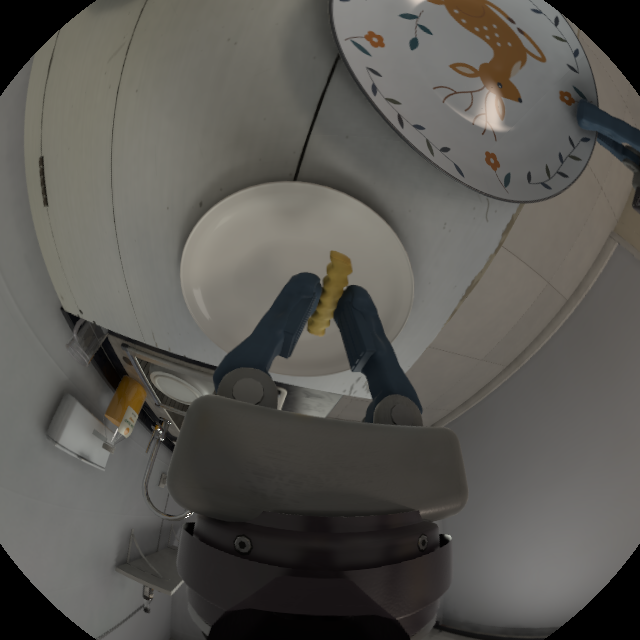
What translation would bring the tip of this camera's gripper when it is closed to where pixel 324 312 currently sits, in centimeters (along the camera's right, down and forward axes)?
(-0.2, 0.9, -0.1)

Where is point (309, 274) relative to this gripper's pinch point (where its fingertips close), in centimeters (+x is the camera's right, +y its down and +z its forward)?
(-0.9, -0.9, -1.4)

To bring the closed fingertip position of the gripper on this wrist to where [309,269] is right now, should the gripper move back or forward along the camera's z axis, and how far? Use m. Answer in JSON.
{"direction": "forward", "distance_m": 0.059}

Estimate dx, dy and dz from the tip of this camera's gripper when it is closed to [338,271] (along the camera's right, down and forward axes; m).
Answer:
(0.004, -0.010, -0.018)

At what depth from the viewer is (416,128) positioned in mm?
92

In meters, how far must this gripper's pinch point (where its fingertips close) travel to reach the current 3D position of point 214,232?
0.10

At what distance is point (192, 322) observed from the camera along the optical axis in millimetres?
238

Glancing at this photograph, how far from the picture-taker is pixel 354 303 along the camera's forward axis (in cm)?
10.7

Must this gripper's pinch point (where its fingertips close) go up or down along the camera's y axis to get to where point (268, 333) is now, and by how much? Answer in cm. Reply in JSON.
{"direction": "down", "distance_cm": 1.7}

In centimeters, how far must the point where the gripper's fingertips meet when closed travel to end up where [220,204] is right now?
9.6

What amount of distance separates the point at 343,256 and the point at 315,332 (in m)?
0.05

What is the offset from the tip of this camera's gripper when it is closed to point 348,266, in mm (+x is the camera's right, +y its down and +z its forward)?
(9, -12, -19)

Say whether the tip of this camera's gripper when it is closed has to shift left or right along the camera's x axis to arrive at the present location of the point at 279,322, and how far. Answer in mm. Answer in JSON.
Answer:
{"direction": "left", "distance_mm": 19}

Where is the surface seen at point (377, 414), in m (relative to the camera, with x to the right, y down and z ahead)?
(0.019, 0.031, 0.070)

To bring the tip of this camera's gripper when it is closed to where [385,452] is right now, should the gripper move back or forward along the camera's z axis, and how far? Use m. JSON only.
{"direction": "back", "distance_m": 0.077}

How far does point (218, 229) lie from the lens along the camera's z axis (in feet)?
0.50

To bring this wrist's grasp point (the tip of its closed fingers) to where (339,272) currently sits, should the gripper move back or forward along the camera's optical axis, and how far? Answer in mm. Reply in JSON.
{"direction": "back", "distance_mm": 17}

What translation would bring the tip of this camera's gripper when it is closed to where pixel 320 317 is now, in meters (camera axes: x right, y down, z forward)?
(-0.004, 0.011, 0.002)
